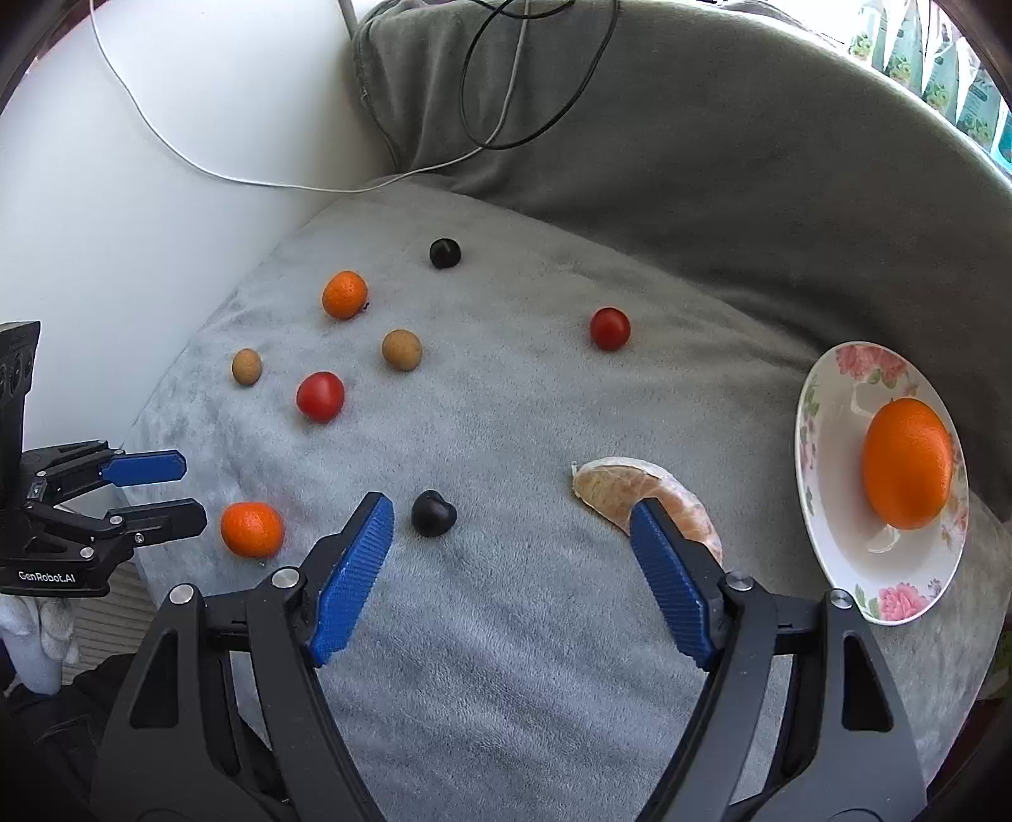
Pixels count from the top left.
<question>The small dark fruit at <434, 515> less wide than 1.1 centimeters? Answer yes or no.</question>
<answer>no</answer>
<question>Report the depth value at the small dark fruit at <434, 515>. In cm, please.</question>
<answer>It's roughly 19 centimeters from the lens.</answer>
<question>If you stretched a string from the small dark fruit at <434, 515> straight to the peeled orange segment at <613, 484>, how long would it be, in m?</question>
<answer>It comes to 0.09 meters.</answer>
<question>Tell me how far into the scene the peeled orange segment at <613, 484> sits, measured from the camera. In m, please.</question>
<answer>About 0.18 meters.</answer>
